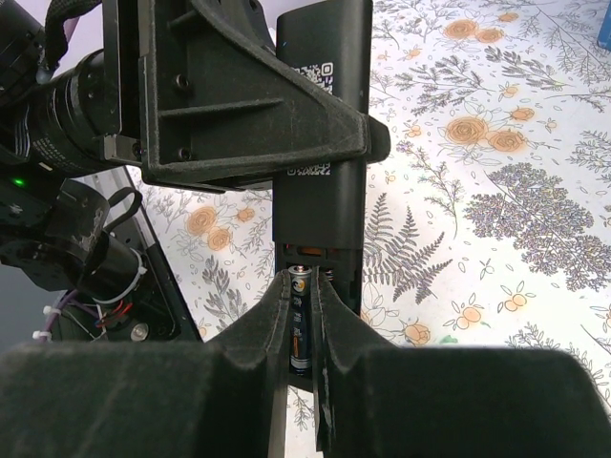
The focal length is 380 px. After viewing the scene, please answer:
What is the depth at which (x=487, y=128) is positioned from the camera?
0.377 meters

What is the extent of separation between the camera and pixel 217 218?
0.425 metres

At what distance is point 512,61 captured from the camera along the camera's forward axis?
1.367 ft

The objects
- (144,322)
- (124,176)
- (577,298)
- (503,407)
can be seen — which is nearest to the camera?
(503,407)

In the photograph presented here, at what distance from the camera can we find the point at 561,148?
1.112ft

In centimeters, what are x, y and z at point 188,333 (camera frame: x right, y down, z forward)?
(-11.3, 9.6, 35.9)

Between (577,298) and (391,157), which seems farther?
(391,157)

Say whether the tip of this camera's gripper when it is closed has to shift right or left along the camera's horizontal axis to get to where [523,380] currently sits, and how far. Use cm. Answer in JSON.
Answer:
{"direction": "right", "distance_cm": 2.0}

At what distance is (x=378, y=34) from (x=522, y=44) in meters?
0.186

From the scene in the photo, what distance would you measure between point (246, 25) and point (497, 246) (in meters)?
0.255

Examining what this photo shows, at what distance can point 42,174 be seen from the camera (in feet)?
0.755

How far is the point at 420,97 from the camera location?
42.9cm

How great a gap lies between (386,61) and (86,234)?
40.3cm

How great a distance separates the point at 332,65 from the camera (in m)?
0.132

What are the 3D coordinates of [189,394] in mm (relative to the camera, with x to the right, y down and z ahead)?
(-11, 15, 36)

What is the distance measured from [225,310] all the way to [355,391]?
1.068 ft

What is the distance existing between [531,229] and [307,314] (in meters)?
0.252

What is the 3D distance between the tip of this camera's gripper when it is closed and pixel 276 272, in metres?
0.011

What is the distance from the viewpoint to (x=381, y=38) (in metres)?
0.515

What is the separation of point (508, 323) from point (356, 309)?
194 millimetres

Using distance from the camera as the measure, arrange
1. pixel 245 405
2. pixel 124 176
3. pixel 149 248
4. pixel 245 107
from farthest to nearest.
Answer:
pixel 124 176
pixel 149 248
pixel 245 107
pixel 245 405

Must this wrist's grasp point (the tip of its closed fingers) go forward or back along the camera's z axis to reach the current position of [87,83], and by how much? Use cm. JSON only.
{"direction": "forward", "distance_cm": 2.6}

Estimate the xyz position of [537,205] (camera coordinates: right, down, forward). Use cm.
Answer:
(19.7, -2.4, 31.7)

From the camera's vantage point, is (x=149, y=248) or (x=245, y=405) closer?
(x=245, y=405)

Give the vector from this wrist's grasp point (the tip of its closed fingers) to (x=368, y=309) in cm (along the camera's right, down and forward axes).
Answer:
(5.3, 4.5, 16.5)

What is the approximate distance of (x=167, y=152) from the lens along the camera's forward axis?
0.472 ft
